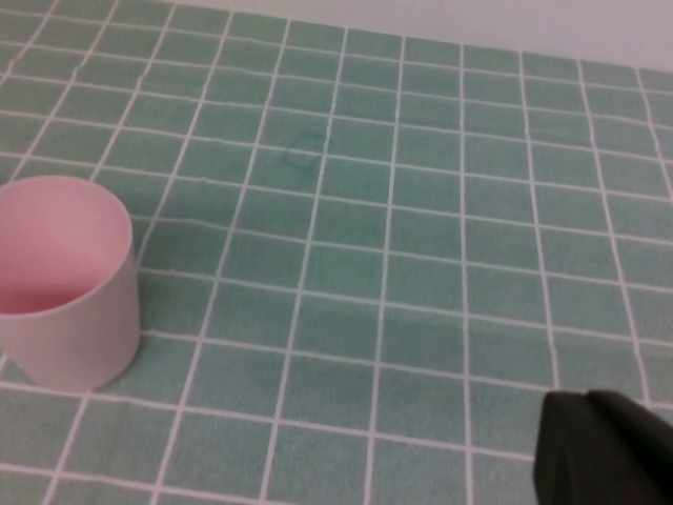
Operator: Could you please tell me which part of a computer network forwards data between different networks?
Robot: A router
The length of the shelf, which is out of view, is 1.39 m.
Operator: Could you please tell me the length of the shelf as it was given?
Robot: The shelf's length is given as 1.39 m.
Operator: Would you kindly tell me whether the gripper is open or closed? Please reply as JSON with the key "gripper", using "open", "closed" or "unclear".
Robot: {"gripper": "unclear"}
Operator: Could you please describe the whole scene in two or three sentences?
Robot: A pink cup stands at the left on a green surface marked with a grid of pale lines. A dark object pokes into view at the bottom right, and a plain pale area runs along the top. The rest of the surface is mostly empty, apart from a faint dark outline marked on it.
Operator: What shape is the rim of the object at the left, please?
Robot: Round
Operator: For my depth test, please say which of the point at (355, 172) and the pink cup at pixel (63, 284) is the farther object.
Robot: the point at (355, 172)
